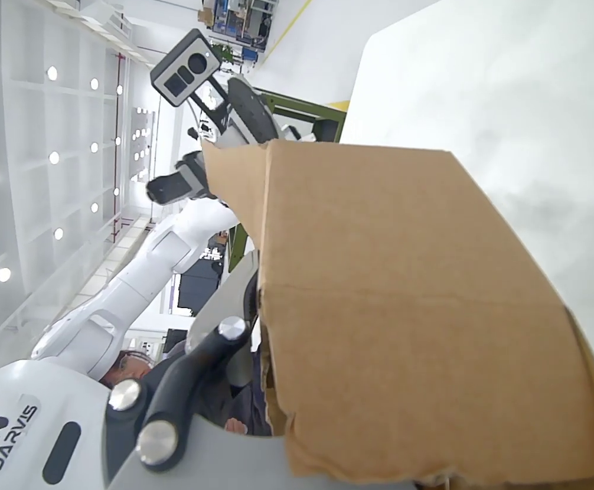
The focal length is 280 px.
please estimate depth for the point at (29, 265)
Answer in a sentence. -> I'd estimate 15.4 ft.
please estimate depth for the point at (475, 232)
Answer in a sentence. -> I'd estimate 0.3 ft.
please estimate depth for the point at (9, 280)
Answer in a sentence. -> I'd estimate 14.1 ft.
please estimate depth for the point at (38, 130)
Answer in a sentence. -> I'd estimate 15.0 ft.
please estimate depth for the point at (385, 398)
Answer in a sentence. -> I'd estimate 0.2 ft.
